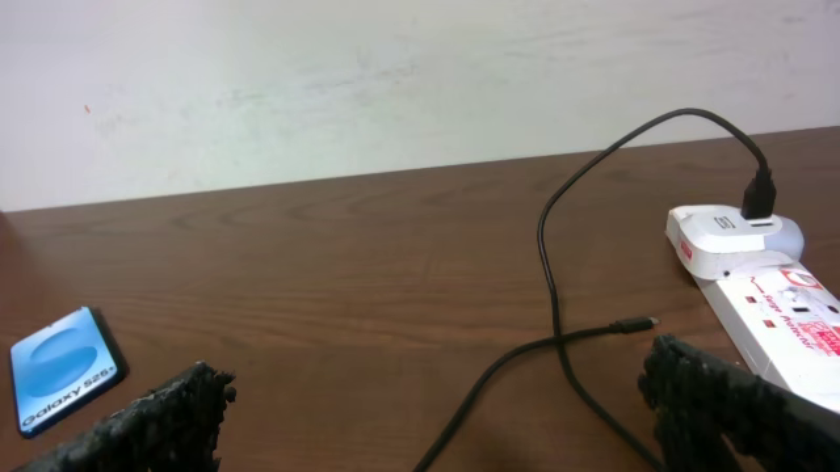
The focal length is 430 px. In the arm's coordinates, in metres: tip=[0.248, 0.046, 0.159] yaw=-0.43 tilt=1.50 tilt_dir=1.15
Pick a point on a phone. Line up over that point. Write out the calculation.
Phone: at (68, 362)
Spot straight below the gripper: below the picture
Error right in the picture ≈ -0.344 m
Error up in the picture ≈ 0.208 m
Picture right, in the arm's axes = (cos(yaw), sin(yaw)) = (cos(-0.43), sin(-0.43)) = (0.909, -0.417)
Picture up, in the arm's axes = (-sin(yaw), cos(yaw)) = (0.417, 0.909)
Move = error right × picture right + error up × picture up = -0.344 × (0.909, -0.417) + 0.208 × (0.417, 0.909) = (-0.226, 0.333) m
Target = tip + move = (0.248, 0.046) + (-0.226, 0.333) = (0.022, 0.379) m
Distance to move = √((-0.226)² + 0.333²) = 0.402 m
Already lined up (within 0.02 m)? 0.402 ≥ 0.02, so no
